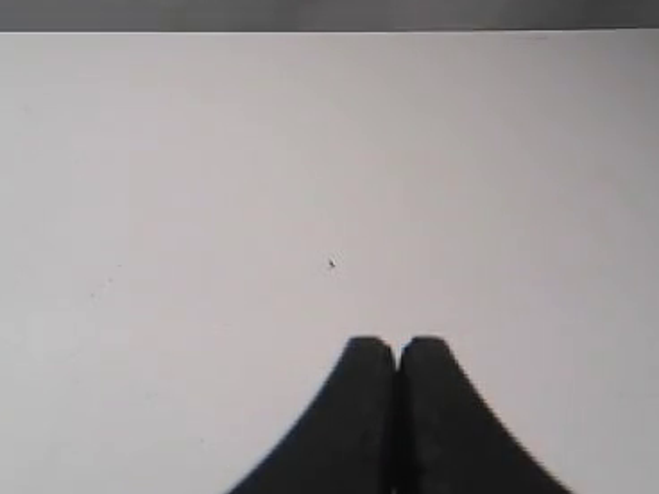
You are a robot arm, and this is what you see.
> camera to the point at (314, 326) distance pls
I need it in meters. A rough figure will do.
0.40 meters
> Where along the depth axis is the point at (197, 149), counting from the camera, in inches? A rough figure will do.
21 inches
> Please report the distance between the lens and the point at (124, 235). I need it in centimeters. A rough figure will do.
46 centimeters
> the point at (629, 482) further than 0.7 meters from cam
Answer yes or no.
no
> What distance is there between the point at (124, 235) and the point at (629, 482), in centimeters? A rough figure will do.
27 centimeters
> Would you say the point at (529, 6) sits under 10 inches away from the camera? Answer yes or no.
no
